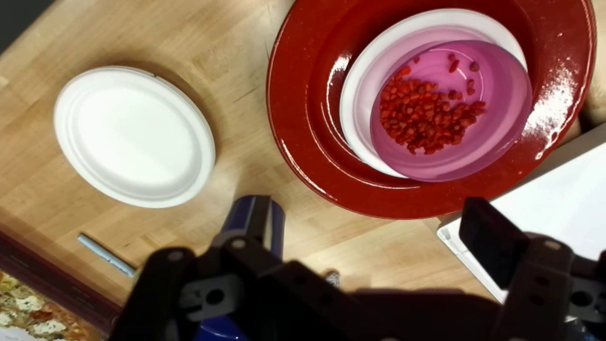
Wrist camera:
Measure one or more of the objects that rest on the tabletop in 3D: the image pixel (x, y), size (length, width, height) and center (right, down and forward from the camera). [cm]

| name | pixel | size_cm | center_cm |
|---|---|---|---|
| white oval plate | [130, 133] | [14.7, 14.6, 2.0] | [-16.1, -3.0, 34.6] |

